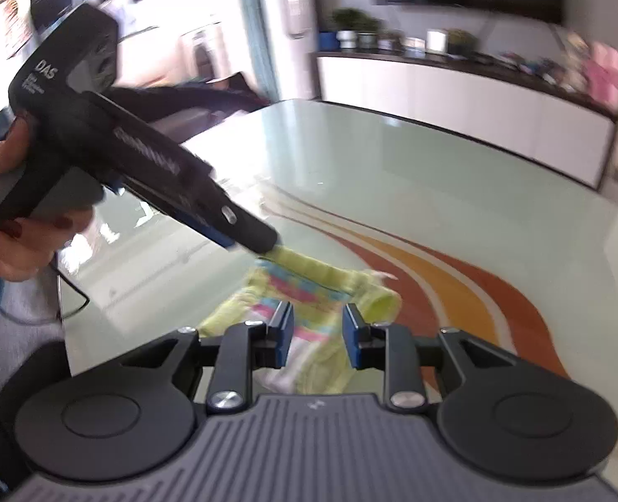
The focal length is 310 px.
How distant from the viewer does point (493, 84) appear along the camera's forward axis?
1.164 m

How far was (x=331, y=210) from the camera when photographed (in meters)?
0.382

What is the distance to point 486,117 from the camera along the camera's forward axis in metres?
1.300

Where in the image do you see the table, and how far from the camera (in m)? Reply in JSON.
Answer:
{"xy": [398, 168], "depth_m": 0.437}

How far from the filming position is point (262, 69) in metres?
2.258

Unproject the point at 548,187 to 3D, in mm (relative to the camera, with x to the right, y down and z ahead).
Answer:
(359, -93, 354)

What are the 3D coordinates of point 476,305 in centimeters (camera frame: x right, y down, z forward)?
(15.1, 5.1, 24.8)

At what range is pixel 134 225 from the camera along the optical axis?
42.9 cm

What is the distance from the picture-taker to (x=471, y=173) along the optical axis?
0.402m

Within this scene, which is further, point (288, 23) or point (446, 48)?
point (288, 23)

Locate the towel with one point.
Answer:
(307,288)

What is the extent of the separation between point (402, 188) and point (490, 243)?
5.70 inches

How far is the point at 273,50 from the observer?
2087 mm

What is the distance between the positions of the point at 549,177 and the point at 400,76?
1553 millimetres

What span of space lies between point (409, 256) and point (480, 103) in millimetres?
1470

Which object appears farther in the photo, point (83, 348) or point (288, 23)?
point (288, 23)

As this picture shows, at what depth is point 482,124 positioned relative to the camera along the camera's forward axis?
1.345 m

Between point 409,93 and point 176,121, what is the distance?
1.343 meters

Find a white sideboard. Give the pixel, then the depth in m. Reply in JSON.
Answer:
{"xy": [461, 93], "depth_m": 1.347}

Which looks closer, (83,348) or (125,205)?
(83,348)
